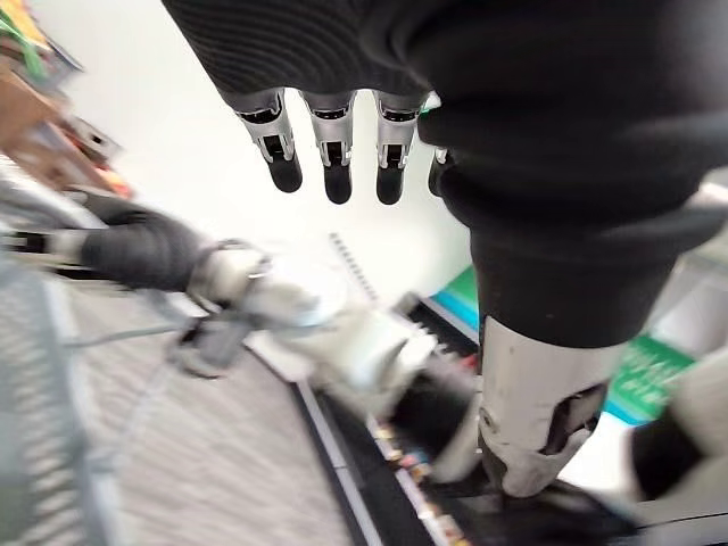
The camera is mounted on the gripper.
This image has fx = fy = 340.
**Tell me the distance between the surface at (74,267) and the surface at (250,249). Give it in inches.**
Just about 4.3 inches.

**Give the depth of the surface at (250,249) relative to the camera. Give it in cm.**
27.3 centimetres from the camera.

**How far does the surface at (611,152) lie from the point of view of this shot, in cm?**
That's 6.2 centimetres.

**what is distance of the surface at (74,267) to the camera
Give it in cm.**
It's 22.0 centimetres away.

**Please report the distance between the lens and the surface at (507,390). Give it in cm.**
14.4 centimetres.

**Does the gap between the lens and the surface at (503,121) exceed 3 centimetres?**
Yes.

